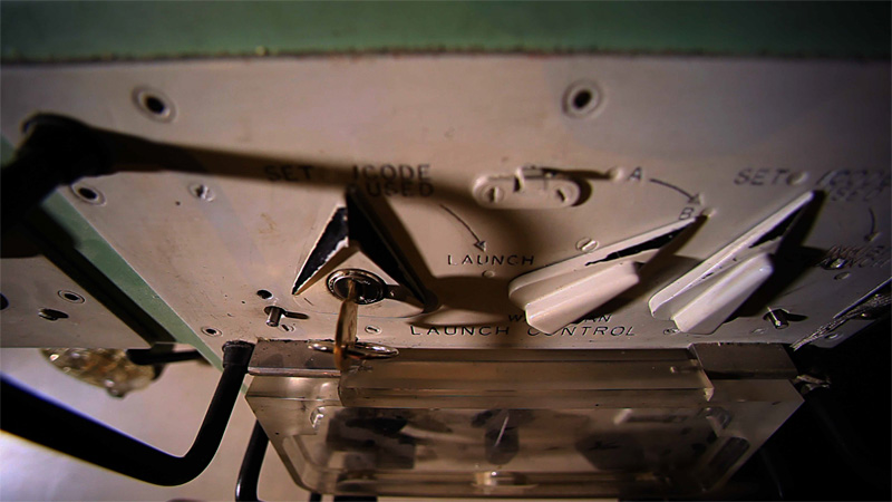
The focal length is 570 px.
**Question:** Wider than 1 centimeter? I mean the metal key in lock. Write 1 for yes and 0 for no.
**Answer:** 1

**Question:** Q: distance between the white switch lever @ (587, 279) and the metal key in lock @ (348, 315)? In centimetres, please. No need to be exact.
**Answer:** about 8 centimeters

**Question:** Please tell me the depth of the white switch lever @ (587, 279) as seen from the camera. In centimetres, please. No need to be exact.
**Answer:** about 18 centimeters

